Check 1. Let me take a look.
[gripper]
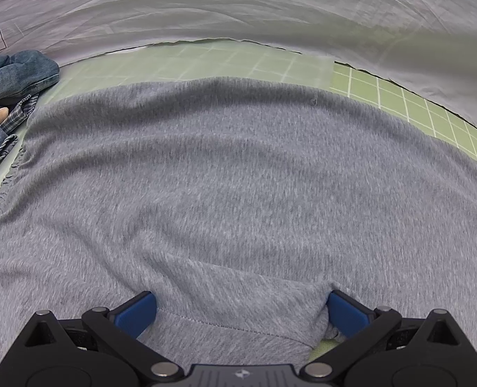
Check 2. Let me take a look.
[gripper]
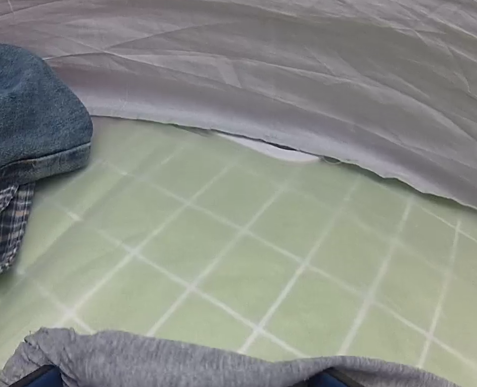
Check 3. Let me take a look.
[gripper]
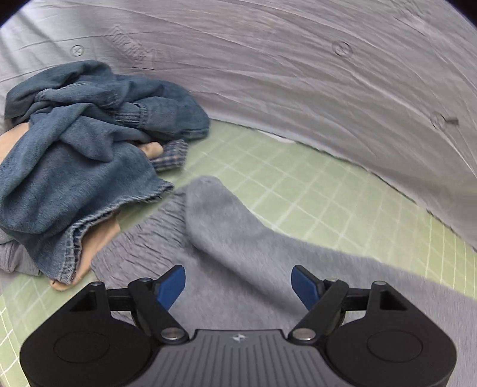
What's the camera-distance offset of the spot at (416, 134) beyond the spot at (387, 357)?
Close to 212 mm.
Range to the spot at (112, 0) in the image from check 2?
The depth is 248 mm.
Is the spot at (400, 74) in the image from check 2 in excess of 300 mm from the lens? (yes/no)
No.
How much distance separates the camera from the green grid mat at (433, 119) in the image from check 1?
Roughly 255 mm.
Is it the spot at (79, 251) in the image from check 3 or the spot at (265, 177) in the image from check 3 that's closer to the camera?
It's the spot at (79, 251) in the image from check 3.
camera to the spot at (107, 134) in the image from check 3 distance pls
Depth: 216 mm.
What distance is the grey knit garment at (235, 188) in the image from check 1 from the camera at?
It's roughly 185 mm from the lens.
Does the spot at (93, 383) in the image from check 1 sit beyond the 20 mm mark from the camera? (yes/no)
Yes.
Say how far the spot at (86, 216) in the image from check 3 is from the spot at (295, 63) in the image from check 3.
I'd say 374 mm.
